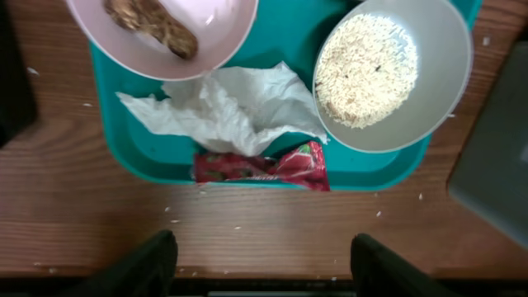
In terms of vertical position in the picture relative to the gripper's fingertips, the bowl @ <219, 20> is further up.
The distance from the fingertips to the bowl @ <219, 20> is 0.179 m.
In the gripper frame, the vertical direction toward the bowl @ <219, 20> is up.
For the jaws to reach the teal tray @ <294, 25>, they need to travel 0.024 m to the right, 0.067 m up and 0.172 m forward.
